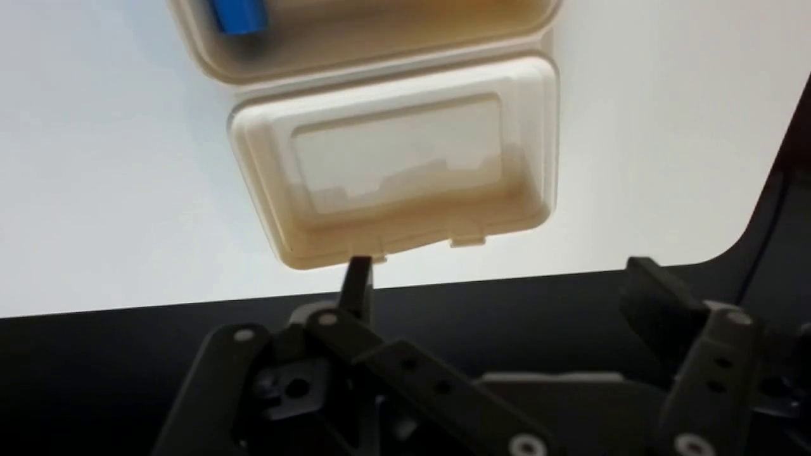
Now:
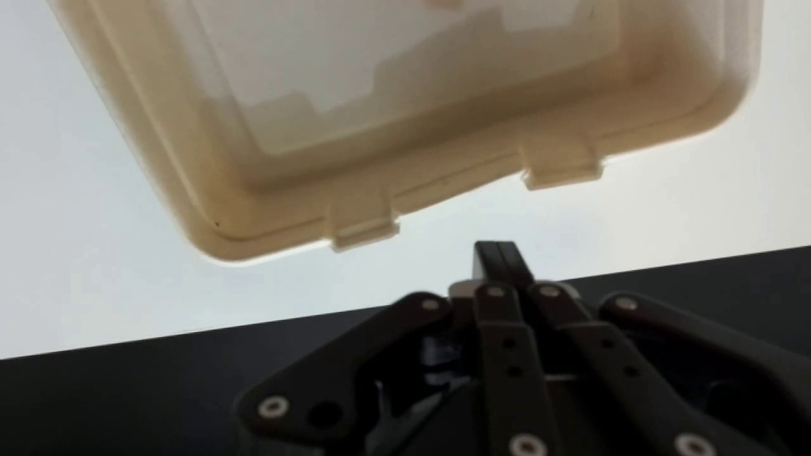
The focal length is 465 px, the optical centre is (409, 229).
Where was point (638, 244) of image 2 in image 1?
[505, 268]
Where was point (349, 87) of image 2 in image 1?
[367, 186]
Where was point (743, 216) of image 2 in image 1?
[558, 258]
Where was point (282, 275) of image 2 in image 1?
[313, 271]
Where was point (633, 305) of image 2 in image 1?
on the gripper
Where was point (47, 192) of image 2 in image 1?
[189, 220]
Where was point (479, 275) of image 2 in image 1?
on the gripper
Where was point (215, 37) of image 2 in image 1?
[302, 158]
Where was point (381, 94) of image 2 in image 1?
[383, 190]
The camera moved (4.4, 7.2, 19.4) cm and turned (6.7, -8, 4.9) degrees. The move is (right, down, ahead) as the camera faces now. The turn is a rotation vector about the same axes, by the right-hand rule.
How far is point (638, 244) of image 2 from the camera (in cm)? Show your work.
Same point in image 1: (505, 268)
Lens distortion: small
Without the rotation = (505, 268) rotated by (-6.7, 8, -4.9) degrees = (583, 315)
Parallax in y = 315 - 244 = 71 px
Pixels from centre = 315 - 229 = 86 px
Depth = (focal length * move down - pixels from centre * move ahead) / parallax = (465 * 7.2 - 86 * 19.4) / 71 = (3348 - 1668.4) / 71 = 1679.6 / 71 = 23.7 cm
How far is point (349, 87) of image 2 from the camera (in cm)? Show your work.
Same point in image 1: (367, 186)
Lens distortion: small
Without the rotation = (367, 186) rotated by (-6.7, 8, -4.9) degrees = (431, 242)
Parallax in y = 242 - 87 = 155 px
Pixels from centre = 242 - 229 = 13 px
Depth = (focal length * move down - pixels from centre * move ahead) / parallax = (465 * 7.2 - 13 * 19.4) / 155 = (3348 - 252.2) / 155 = 3095.8 / 155 = 20.0 cm
